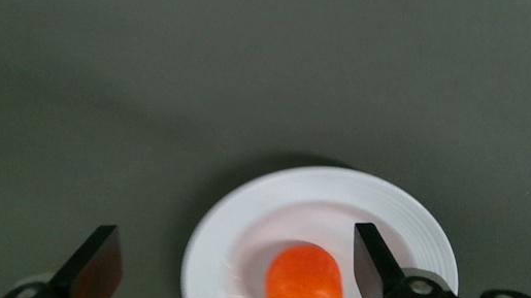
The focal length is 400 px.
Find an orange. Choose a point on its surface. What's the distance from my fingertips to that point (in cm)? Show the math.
Where the fingertips would meet: at (238, 250), depth ≈ 16.4 cm
Orange: at (304, 292), depth ≈ 28.4 cm
Ahead = object depth - fingertip depth = 28.4 - 16.4 = 12.0 cm
Right of the fingertips ≈ 3.9 cm
Down from the fingertips ≈ 7.6 cm
Distance = √(ahead² + right² + down²) = √(12.0² + 3.9² + 7.6²) = 14.7 cm
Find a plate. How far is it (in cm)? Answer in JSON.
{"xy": [227, 237], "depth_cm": 31.0}
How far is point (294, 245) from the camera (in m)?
0.325
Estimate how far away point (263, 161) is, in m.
0.325
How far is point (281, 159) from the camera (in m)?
0.324
